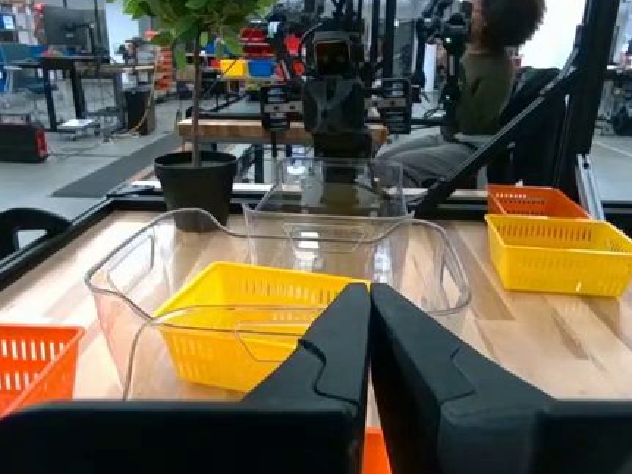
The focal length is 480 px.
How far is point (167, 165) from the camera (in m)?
0.724
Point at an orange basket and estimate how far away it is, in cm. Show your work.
Location: (512, 200)
Edge pixels: (488, 198), (576, 204)
Apparent size = √((576 - 488)² + (204 - 198)²) = 88 px
Real size ≈ 12.4 cm
Depth = focal length · real size / apparent size = 480 · 12.4 / 88 = 67.6 cm
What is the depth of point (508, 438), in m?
0.043
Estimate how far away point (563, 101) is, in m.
0.749
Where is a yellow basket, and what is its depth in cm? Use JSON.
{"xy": [557, 256], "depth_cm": 52.6}
